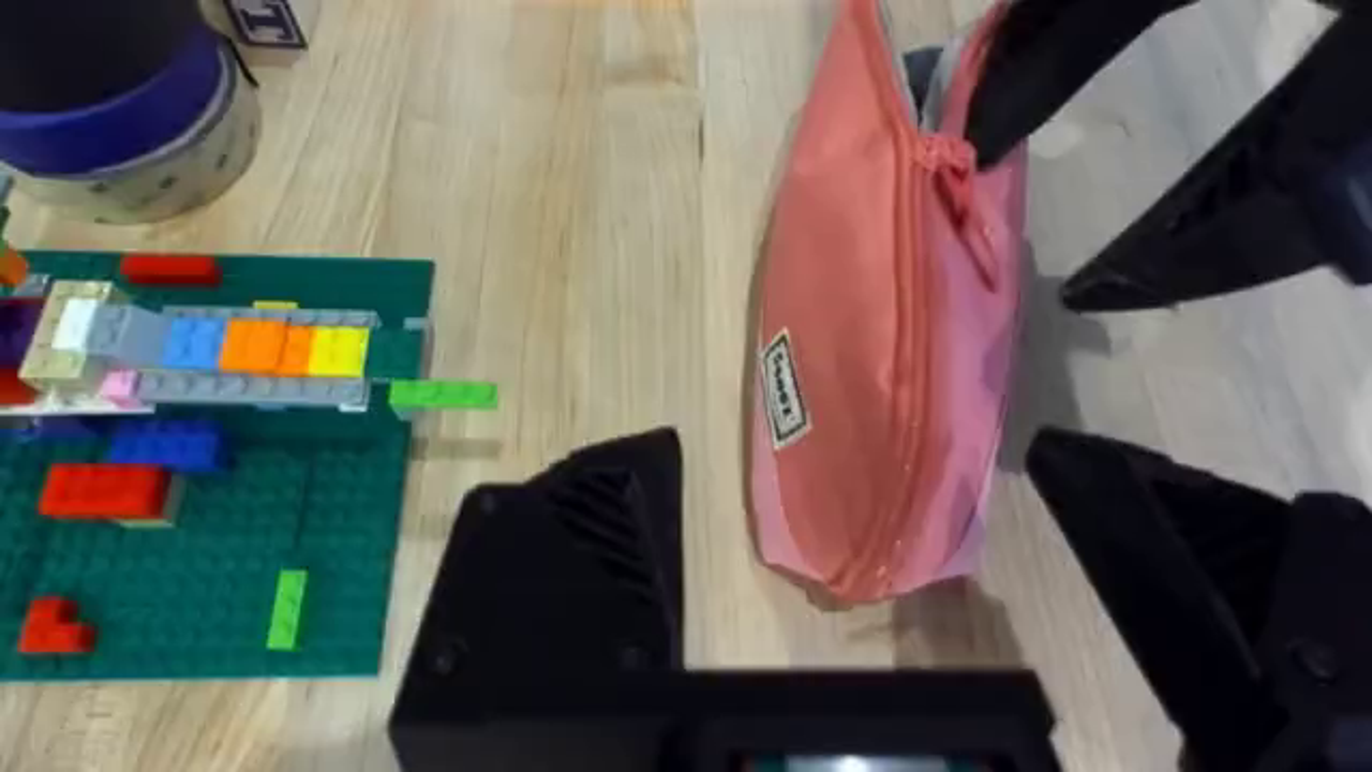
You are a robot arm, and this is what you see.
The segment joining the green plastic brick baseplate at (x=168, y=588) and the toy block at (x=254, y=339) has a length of 3.6 inches.
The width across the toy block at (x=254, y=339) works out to 0.6 inches.
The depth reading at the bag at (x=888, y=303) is 8.9 inches.
